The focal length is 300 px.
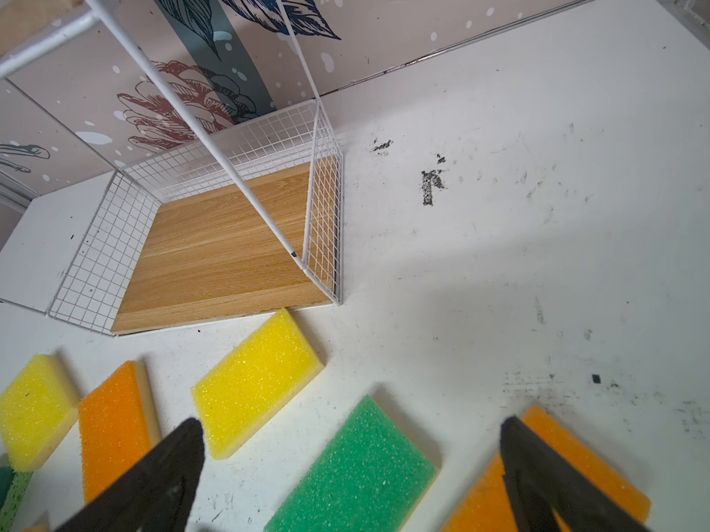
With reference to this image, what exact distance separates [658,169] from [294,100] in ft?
1.597

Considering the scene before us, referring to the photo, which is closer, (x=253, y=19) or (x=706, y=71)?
(x=706, y=71)

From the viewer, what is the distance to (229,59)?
1.532 ft

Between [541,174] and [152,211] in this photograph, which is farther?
[152,211]

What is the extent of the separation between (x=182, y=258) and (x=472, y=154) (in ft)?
1.220

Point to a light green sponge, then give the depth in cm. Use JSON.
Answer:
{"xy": [356, 464], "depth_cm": 21.8}

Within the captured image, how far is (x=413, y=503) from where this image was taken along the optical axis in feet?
0.652

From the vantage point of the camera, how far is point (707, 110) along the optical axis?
0.272 m

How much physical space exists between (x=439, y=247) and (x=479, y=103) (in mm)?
193

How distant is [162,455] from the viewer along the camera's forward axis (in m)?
0.076

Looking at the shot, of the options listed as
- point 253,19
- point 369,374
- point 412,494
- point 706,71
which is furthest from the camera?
point 253,19

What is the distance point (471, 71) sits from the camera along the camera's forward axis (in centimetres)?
39.1

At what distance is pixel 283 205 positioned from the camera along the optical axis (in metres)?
0.369

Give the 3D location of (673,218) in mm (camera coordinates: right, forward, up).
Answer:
(256, 242, 36)

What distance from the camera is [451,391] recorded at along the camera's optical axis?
0.780 feet

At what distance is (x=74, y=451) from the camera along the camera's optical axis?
0.325 metres

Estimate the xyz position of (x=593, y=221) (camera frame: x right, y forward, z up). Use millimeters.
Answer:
(206, 261, 36)

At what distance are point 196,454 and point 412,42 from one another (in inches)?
21.04
